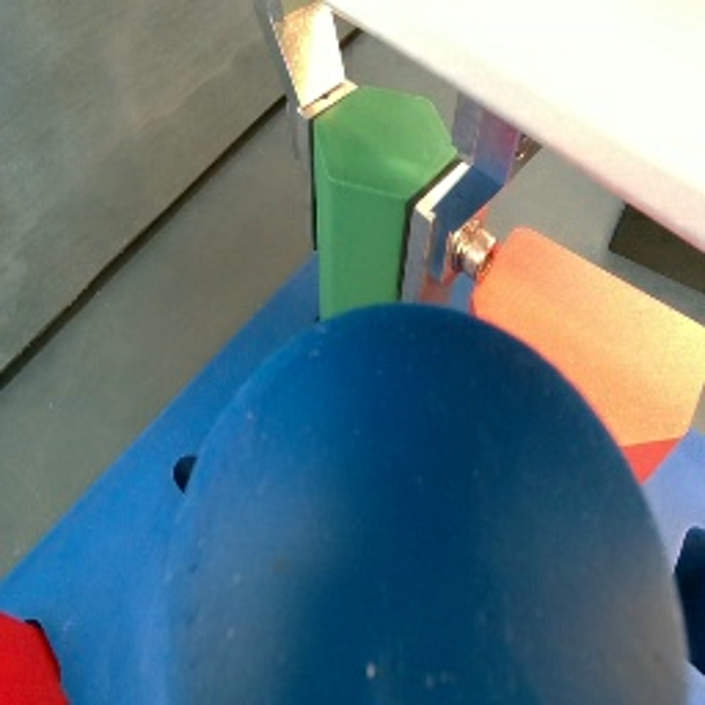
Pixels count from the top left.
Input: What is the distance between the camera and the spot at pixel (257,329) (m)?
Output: 0.177
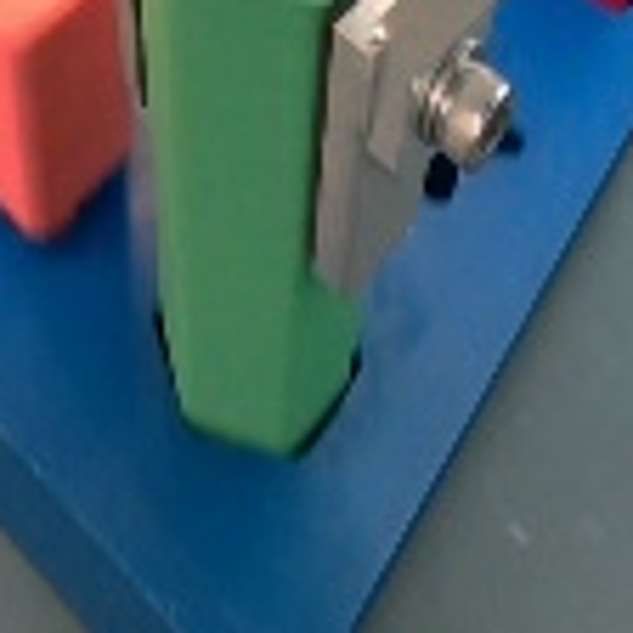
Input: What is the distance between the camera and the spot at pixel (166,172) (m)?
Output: 0.136
